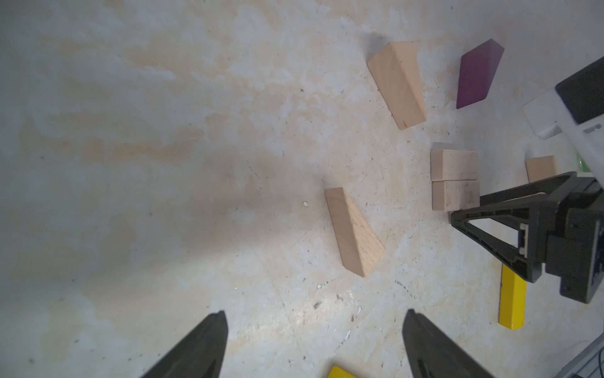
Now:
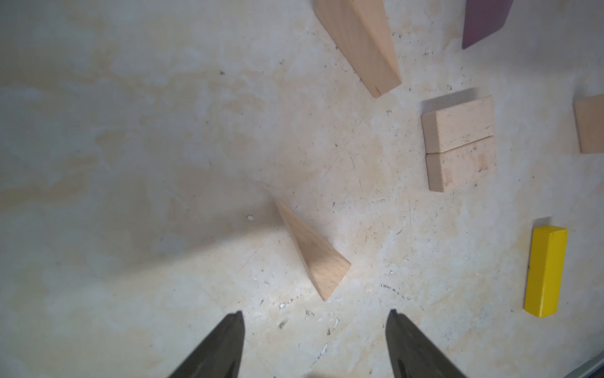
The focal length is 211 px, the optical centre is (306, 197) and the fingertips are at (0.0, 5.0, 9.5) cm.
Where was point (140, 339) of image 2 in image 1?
[200, 298]
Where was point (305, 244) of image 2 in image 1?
[356, 225]
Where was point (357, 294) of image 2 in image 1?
[377, 286]
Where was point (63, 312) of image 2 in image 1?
[142, 260]
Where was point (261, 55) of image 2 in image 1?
[329, 84]
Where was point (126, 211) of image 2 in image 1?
[214, 180]
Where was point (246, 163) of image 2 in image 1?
[308, 159]
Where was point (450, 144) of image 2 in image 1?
[450, 176]
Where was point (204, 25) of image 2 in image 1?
[295, 55]
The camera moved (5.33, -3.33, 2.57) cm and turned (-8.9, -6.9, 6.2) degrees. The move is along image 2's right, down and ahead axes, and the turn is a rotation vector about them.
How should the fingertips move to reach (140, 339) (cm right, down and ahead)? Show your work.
Match in image 1: (200, 298)
Lens distortion: small
Without the rotation = (200, 298) rotated by (8.9, 6.9, -6.2) degrees = (244, 265)
Disparity in x = 244 − 140 = 104 px
Pixels from centre = 244 − 306 = -62 px
Depth = (focal length × move right − pixels from centre × move ahead) / disparity = (211 × 5.33 − (-62) × 2.57) / 104 = (1124.63 − (-159.34)) / 104 = 1283.97 / 104 = 12.3 cm
Right of the camera ≈ -9.7 cm
Down from the camera ≈ 7.7 cm
From the fingertips = (right, down, depth) − fingertips = (-9.7, 7.7, 12.3) − (0.0, 5.0, 9.5) = (-9.7, 2.7, 2.8) cm
Between the fingers? no
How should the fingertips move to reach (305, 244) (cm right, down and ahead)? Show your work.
Match in image 1: (356, 225)
Lens distortion: small
Without the rotation = (356, 225) rotated by (8.9, 6.9, -6.2) degrees = (384, 185)
Disparity in x = 384 − 305 = 79 px
Pixels from centre = 384 − 306 = 78 px
Depth = (focal length × move right − pixels from centre × move ahead) / disparity = (211 × 5.33 − 78 × 2.57) / 79 = (1124.63 − 200.46) / 79 = 924.17 / 79 = 11.7 cm
Right of the camera ≈ -0.1 cm
Down from the camera ≈ 2.4 cm
From the fingertips = (right, down, depth) − fingertips = (-0.1, 2.4, 11.7) − (0.0, 5.0, 9.5) = (-0.1, -2.6, 2.2) cm
Between the fingers? no
